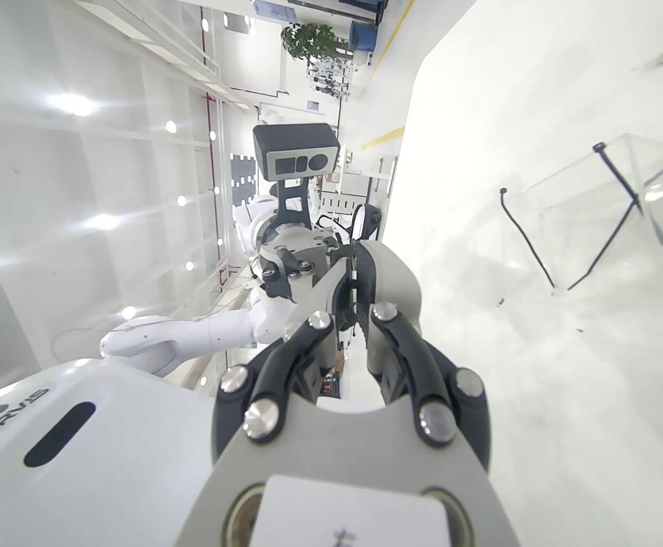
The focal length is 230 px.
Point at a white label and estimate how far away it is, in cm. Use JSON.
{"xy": [300, 513], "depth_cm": 4.4}
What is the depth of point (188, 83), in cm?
522.5
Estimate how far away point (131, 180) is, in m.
4.34
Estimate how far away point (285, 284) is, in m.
0.20
